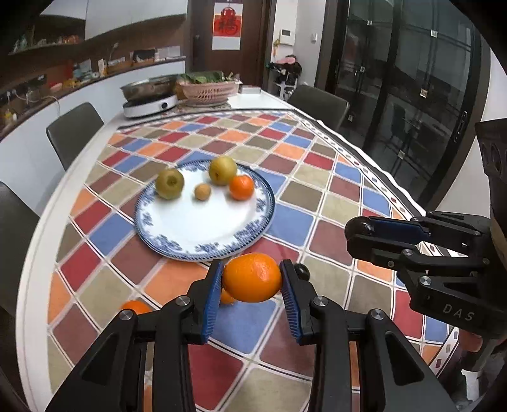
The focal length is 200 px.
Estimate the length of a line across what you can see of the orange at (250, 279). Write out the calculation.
Real size: about 2.9 cm
Edges: (249, 252), (251, 303)
Apparent size = sqrt((251 - 249)^2 + (303 - 252)^2) = 51 px
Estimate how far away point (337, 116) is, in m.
0.65
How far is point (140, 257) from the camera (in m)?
0.23
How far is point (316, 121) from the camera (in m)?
0.66
